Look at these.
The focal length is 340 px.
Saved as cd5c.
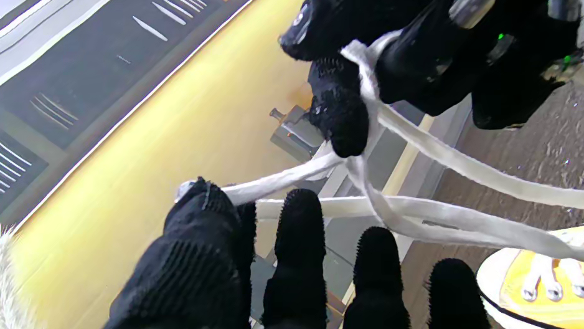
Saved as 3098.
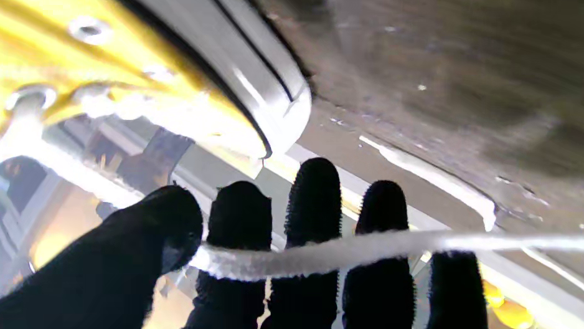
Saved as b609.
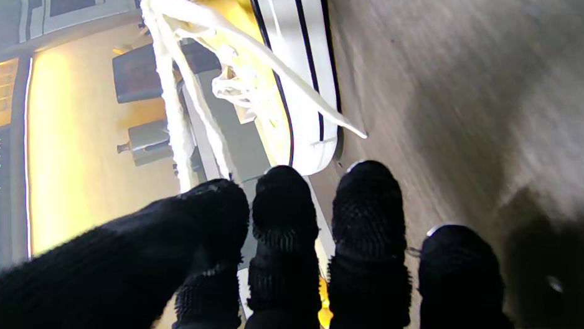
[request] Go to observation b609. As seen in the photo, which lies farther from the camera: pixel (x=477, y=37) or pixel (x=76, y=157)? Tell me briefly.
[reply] Pixel (x=76, y=157) is the more distant one.
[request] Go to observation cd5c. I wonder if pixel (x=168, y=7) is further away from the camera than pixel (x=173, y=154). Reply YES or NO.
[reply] YES
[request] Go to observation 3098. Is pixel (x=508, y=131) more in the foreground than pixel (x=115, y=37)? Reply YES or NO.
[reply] NO
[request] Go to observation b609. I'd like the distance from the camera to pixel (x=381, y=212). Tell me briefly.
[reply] Its depth is about 9.0 cm.
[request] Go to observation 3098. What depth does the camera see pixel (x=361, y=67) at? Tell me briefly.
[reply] Depth: 11.8 cm.
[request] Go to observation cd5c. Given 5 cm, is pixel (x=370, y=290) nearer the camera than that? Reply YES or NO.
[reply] NO
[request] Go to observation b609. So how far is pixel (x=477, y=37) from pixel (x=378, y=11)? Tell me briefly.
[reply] 5.6 cm
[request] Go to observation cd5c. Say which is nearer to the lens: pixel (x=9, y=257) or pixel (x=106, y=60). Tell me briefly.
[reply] Pixel (x=9, y=257) is nearer.
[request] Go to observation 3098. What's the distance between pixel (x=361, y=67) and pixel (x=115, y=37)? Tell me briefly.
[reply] 7.6 cm or so.
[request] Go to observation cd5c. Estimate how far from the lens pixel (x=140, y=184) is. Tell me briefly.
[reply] I'd estimate 58.0 cm.
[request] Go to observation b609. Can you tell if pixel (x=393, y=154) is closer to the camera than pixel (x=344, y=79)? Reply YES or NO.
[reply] YES
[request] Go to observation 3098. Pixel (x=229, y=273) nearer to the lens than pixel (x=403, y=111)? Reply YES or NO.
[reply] YES
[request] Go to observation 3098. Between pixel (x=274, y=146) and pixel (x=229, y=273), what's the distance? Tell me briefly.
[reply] roughly 7.2 cm
